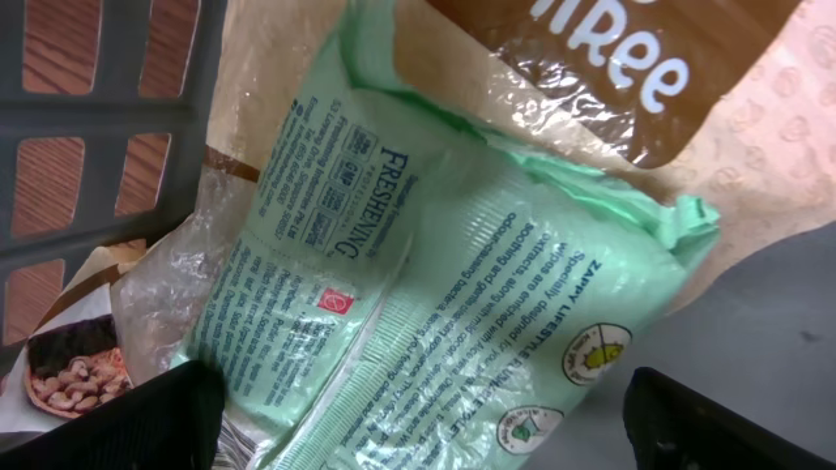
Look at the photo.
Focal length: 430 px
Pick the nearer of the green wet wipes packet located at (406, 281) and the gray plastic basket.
The green wet wipes packet, by the look of it.
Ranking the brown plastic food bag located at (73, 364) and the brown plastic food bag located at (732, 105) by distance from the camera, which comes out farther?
The brown plastic food bag located at (73, 364), I'd say.
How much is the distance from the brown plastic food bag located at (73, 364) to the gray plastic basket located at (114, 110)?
Approximately 7.9 centimeters.
